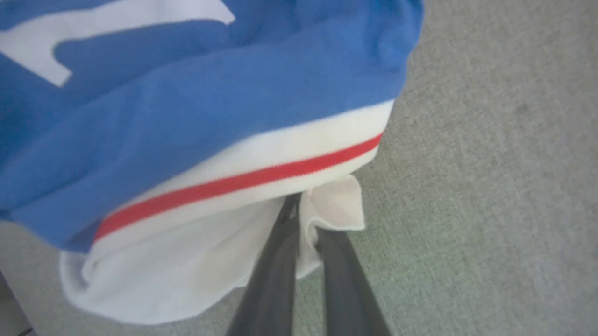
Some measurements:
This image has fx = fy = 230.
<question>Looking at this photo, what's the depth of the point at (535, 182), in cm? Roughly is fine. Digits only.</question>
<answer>9</answer>
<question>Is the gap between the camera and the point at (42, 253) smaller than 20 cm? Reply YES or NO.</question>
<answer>YES.</answer>
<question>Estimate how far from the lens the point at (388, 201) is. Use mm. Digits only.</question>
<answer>94</answer>
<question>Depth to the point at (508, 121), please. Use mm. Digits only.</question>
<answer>91</answer>
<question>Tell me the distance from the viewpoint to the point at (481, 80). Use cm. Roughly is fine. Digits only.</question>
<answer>9</answer>
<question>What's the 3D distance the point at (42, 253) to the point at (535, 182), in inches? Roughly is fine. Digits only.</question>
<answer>9</answer>
